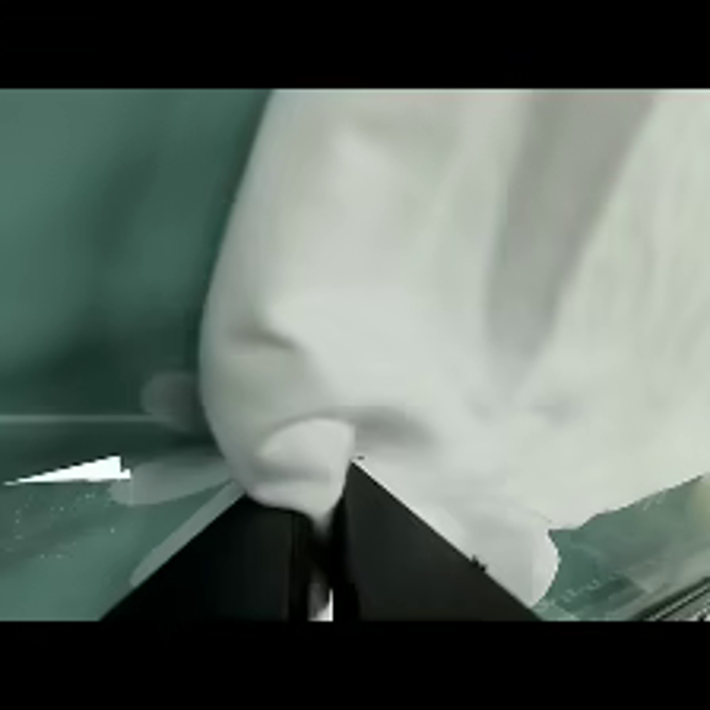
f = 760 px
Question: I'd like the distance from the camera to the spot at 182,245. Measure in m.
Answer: 0.144

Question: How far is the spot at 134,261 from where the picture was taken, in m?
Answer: 0.139

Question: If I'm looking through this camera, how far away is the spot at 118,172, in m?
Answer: 0.128

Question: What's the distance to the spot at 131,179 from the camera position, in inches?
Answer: 5.1

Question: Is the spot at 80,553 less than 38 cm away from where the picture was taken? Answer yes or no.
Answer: Yes

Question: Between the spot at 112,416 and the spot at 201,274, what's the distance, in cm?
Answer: 3.4

